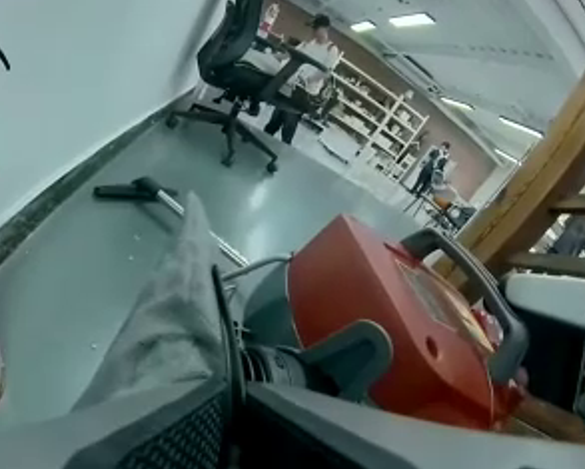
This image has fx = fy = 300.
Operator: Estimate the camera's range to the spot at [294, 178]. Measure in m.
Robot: Close to 1.907m.
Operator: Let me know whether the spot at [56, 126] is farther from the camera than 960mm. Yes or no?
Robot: no
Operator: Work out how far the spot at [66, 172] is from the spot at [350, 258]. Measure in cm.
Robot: They're about 66.3cm apart.
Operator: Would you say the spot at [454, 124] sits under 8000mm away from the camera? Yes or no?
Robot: yes
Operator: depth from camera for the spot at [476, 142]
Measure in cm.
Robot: Roughly 565.8cm from the viewpoint.
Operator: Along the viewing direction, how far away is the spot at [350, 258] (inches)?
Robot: 7.6in or so.
